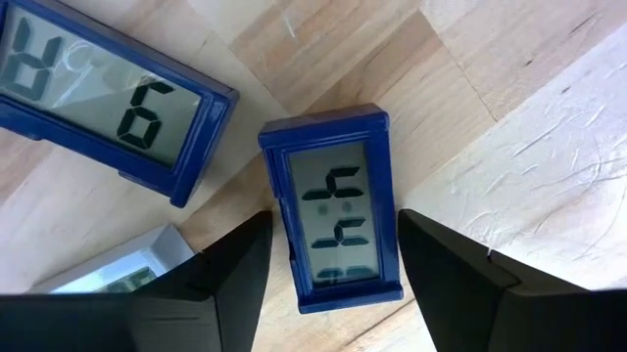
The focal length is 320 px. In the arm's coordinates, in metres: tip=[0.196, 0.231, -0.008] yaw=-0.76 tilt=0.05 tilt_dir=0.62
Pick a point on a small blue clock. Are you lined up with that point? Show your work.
Small blue clock: at (337, 211)
Spot straight below the gripper: (343, 230)
Error right in the picture: about -0.003 m
Error up in the picture: about 0.011 m
Picture right, in the arm's axes = (cos(yaw), sin(yaw)) = (cos(-0.76), sin(-0.76)) = (0.725, -0.689)
Picture up, in the arm's axes = (-sin(yaw), cos(yaw)) = (0.689, 0.725)
Move = error right * picture right + error up * picture up = -0.003 * (0.725, -0.689) + 0.011 * (0.689, 0.725) = (0.005, 0.010) m
New position = tip + move = (0.196, 0.231) + (0.005, 0.010) = (0.201, 0.241) m
Distance to move = sqrt(0.005^2 + 0.010^2) = 0.011 m
Lined up (within 0.02 m)? 0.011 < 0.02, so yes
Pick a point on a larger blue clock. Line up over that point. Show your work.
Larger blue clock: at (108, 93)
Spot straight below the gripper: (343, 230)
Error right in the picture: about -0.065 m
Error up in the picture: about 0.046 m
Picture right, in the arm's axes = (cos(yaw), sin(yaw)) = (cos(-0.76), sin(-0.76)) = (0.725, -0.689)
Picture up, in the arm's axes = (-sin(yaw), cos(yaw)) = (0.689, 0.725)
Move = error right * picture right + error up * picture up = -0.065 * (0.725, -0.689) + 0.046 * (0.689, 0.725) = (-0.015, 0.078) m
New position = tip + move = (0.196, 0.231) + (-0.015, 0.078) = (0.181, 0.309) m
Distance to move = sqrt((-0.015)^2 + 0.078^2) = 0.079 m
Lined up to begin with (within 0.02 m)? 0.079 >= 0.02, so no
